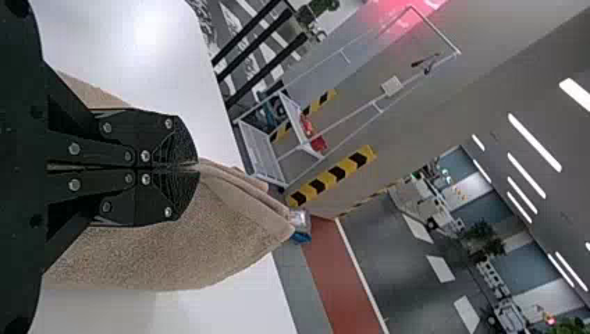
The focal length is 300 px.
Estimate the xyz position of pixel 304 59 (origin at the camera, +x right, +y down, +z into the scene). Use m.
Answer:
(0.041, -0.968, 2.740)

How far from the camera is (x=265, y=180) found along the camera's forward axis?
2236 millimetres

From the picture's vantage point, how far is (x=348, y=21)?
258.5 centimetres

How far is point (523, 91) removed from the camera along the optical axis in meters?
2.148

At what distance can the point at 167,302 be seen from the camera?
31.4 centimetres

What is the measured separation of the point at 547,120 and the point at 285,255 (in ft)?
14.460

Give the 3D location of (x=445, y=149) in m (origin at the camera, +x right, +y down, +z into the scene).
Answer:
(1.224, -0.135, 2.516)

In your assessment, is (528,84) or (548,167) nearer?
(528,84)

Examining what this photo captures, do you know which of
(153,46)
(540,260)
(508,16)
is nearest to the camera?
(153,46)

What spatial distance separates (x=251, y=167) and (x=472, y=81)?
5.241 ft

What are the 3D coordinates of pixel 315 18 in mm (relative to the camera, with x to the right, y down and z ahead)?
(480, -4513, 9237)

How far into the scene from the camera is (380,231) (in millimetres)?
4321

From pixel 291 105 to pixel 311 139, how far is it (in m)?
0.480

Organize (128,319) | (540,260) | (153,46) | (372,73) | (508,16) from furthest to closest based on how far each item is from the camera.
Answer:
(540,260), (372,73), (508,16), (153,46), (128,319)

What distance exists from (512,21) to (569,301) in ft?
39.684

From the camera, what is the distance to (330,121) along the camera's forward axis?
2.405 meters

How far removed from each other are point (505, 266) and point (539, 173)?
6.586m

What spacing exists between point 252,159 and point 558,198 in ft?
21.722

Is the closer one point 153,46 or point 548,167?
point 153,46

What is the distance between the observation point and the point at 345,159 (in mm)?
2224

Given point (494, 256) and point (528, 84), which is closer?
point (528, 84)

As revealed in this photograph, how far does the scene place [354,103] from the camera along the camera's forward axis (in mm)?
2332

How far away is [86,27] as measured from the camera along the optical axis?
45.6 cm
